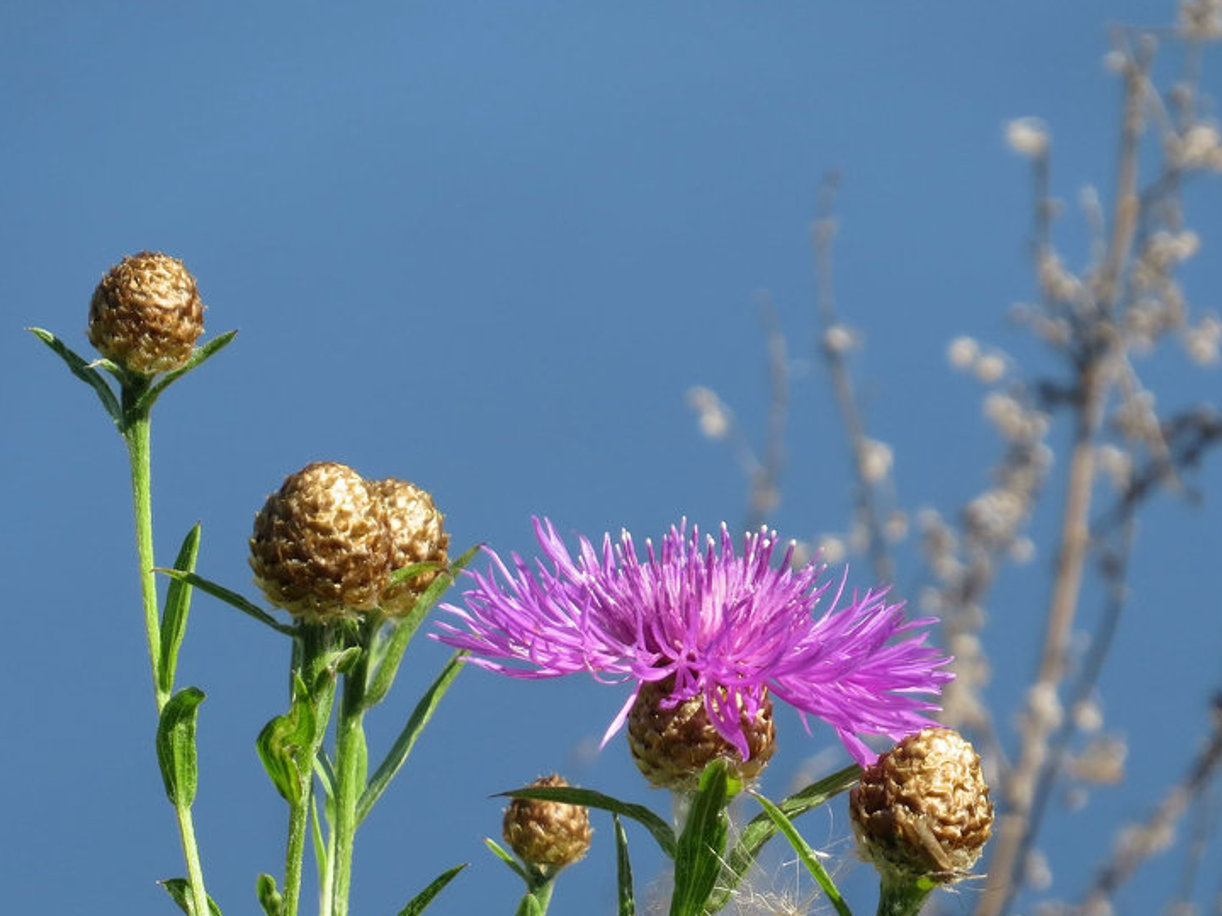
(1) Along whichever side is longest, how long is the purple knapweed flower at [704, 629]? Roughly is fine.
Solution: 4 centimeters
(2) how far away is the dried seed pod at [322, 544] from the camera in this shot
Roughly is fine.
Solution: 21 centimeters
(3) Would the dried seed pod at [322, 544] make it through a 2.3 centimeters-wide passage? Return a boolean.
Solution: true
